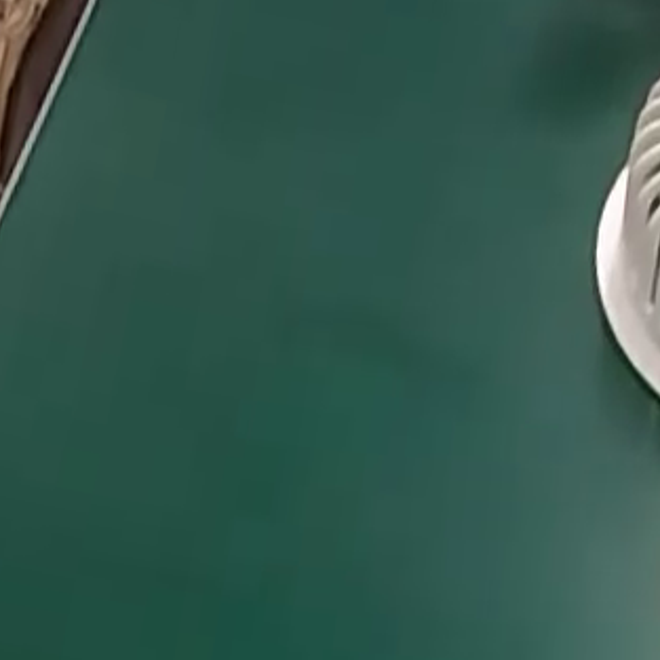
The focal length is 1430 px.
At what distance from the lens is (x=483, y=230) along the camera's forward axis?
293 millimetres

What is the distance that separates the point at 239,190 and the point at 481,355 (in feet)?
0.21

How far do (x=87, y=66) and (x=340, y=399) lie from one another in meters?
0.09

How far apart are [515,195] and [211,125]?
6.8cm

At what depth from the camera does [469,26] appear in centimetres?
31.3

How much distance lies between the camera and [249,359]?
0.942 ft

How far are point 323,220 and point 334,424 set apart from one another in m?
0.04

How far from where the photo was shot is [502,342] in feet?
0.92

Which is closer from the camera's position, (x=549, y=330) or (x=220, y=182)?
(x=549, y=330)

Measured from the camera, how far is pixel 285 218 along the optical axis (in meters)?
0.30

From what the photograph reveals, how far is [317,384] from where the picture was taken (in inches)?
11.18

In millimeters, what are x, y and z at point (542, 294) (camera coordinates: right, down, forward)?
(42, -7, 281)

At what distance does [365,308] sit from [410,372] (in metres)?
0.02

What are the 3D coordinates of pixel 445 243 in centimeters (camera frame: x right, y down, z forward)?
(2.4, -1.8, 29.4)

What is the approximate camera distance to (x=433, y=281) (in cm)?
28.9

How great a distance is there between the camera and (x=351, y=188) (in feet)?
0.99

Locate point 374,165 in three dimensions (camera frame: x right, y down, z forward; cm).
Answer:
(0.9, -3.5, 30.3)

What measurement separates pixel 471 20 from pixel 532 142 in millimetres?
35

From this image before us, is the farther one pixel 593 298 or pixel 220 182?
pixel 220 182

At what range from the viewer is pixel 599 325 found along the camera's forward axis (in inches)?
10.75
